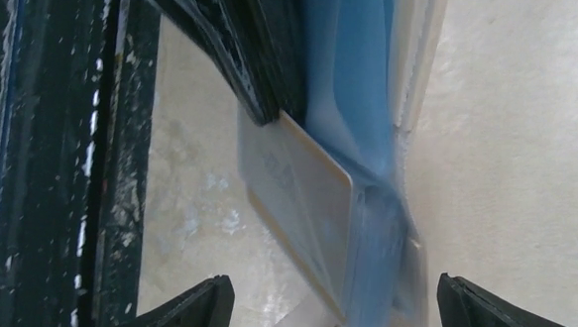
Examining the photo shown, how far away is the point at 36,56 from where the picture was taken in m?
0.287

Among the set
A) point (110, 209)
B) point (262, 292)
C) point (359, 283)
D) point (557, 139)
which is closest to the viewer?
point (359, 283)

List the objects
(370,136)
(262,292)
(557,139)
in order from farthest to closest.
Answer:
1. (262,292)
2. (557,139)
3. (370,136)

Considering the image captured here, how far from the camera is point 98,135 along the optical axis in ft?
0.878

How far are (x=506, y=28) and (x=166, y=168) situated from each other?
0.638 ft

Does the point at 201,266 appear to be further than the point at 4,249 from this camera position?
No

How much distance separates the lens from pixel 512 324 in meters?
0.086

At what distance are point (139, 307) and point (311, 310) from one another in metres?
0.098

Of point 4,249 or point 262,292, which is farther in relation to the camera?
point 4,249

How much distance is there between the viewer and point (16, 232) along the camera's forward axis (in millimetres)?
268

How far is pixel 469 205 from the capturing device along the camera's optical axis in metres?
0.195

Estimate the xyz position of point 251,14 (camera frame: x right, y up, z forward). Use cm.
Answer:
(-1.0, 4.0, 12.0)

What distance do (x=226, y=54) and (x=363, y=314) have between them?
9.9 centimetres

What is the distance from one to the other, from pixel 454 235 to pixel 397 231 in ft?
0.282

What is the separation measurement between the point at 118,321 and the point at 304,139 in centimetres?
17.6

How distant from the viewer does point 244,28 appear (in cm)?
12.2

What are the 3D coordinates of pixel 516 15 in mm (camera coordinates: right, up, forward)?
(112, 74, 205)

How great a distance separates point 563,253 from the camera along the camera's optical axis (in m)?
0.178

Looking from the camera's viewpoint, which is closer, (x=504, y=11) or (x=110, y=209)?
(x=504, y=11)

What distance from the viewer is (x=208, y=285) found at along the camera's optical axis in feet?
0.432

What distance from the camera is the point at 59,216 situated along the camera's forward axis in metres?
0.263

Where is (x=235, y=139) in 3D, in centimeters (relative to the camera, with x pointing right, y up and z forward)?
(-2.8, 1.3, 24.1)
